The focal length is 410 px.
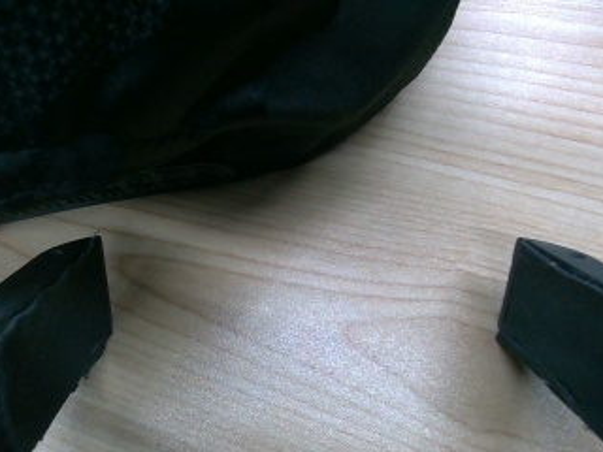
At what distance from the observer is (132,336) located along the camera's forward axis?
0.106 m

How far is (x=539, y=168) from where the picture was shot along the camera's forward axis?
136 millimetres

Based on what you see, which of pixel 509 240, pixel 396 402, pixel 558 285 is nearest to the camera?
pixel 558 285

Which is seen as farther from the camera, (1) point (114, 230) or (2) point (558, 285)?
(1) point (114, 230)

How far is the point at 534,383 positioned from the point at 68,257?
0.371 ft

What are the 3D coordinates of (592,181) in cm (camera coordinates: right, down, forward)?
(9.1, -1.4, 13.5)

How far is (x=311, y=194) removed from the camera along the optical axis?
0.129 metres

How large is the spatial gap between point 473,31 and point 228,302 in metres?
0.140

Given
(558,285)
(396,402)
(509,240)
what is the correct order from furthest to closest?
(509,240)
(396,402)
(558,285)

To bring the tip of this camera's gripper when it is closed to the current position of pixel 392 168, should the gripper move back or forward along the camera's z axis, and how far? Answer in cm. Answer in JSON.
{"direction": "forward", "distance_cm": 2.0}

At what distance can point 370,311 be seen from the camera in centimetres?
11.0

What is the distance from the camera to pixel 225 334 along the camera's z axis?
106mm

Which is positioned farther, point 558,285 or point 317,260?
point 317,260

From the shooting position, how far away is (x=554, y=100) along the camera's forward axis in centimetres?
15.0

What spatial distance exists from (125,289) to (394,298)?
0.247ft

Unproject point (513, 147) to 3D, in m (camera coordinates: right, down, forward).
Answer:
(0.069, -0.026, 0.139)

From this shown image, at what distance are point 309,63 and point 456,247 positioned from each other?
0.070 meters

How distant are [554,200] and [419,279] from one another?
2.06 inches

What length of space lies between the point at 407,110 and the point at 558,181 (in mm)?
52

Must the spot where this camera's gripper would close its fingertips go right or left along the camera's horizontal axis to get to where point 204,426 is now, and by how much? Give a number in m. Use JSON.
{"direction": "left", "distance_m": 0.023}

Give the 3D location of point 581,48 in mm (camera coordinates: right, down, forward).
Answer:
(104, -66, 161)

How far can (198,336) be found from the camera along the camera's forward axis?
106 mm

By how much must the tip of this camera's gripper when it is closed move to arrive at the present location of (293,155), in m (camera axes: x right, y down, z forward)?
(-0.002, -0.027, 0.007)

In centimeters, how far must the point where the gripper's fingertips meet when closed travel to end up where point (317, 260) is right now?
0.7

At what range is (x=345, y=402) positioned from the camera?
10.3 centimetres

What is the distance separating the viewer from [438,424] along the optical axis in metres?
0.103

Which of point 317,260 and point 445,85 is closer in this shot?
point 317,260
